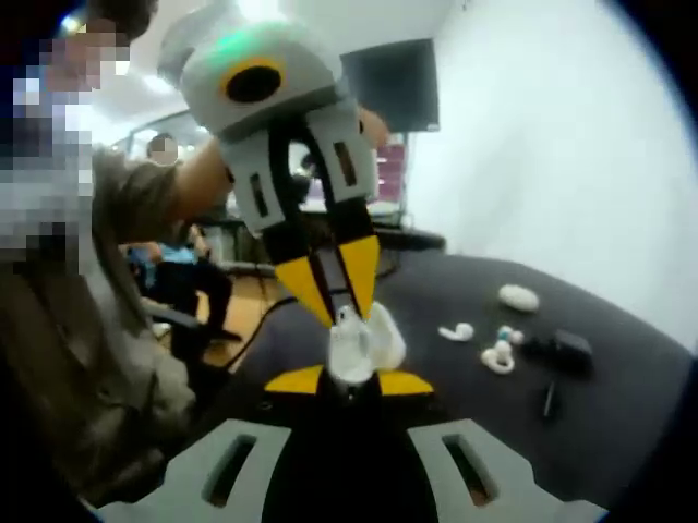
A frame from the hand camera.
Along the camera's viewing axis, the point at (416, 172) is 185.8 centimetres out.
Of the point at (291, 312) and the point at (459, 181), the one in front from the camera's view is the point at (291, 312).
Of the two, the point at (476, 114) and the point at (221, 95), the one nearest the camera is the point at (221, 95).
The distance from the camera to the point at (349, 367) is 10.0 centimetres.
Measured point to point, the point at (291, 312) and the point at (416, 172) are 194.2 centimetres apart.
Straight-line distance, the point at (459, 181) to the point at (476, 114): 39.9 centimetres.
